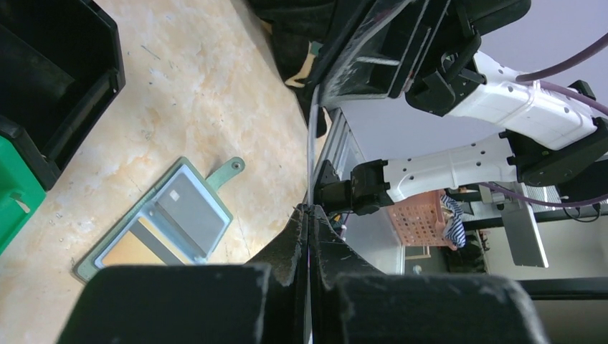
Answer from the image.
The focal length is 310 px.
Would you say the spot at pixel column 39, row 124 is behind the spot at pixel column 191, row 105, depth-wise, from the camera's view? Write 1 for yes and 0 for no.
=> 0
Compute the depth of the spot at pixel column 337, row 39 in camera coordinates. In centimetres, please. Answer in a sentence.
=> Seen from the camera, the spot at pixel column 337, row 39 lies at a depth of 16 centimetres.
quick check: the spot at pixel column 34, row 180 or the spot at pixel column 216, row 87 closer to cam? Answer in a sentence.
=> Of the spot at pixel column 34, row 180 and the spot at pixel column 216, row 87, the lower depth value goes to the spot at pixel column 34, row 180.
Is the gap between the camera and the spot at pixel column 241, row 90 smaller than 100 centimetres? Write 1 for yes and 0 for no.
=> 1
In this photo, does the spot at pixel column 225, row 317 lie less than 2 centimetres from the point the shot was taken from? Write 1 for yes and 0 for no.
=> 0
